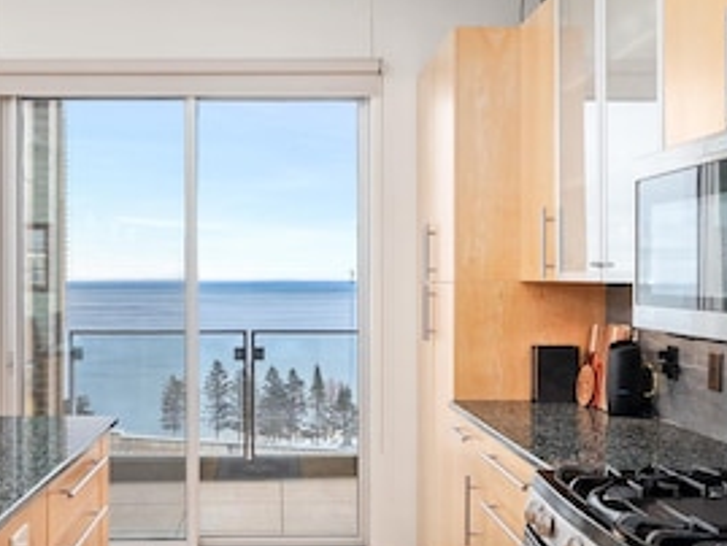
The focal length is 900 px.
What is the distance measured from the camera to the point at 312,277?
14.0 ft

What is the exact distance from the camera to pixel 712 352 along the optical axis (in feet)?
8.61

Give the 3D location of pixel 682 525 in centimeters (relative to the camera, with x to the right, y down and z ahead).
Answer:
(55, 44, 161)

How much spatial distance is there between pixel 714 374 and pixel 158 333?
97.8 inches

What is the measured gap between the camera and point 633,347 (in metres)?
2.96

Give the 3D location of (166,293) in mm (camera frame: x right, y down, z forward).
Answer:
(-930, 96, 4136)

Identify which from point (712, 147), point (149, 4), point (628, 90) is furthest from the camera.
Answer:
point (149, 4)

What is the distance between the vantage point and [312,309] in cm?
437

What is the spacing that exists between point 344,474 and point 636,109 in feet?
8.66

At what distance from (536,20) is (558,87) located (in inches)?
13.9

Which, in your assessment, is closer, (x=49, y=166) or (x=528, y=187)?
(x=528, y=187)

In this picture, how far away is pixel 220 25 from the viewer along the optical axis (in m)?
4.00

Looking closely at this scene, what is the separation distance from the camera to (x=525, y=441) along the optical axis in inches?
96.4

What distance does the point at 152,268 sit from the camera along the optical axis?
413 cm

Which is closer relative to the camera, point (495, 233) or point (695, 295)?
point (695, 295)

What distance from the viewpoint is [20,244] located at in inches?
158

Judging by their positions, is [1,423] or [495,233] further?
[495,233]

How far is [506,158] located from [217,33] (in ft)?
4.87

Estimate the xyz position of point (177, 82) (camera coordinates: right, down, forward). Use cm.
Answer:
(-84, -85, 398)

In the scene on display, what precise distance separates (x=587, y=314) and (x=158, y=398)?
2003 millimetres

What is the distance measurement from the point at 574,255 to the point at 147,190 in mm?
2088

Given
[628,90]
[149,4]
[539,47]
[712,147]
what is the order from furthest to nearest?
1. [149,4]
2. [539,47]
3. [628,90]
4. [712,147]

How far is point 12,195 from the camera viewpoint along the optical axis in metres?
3.98
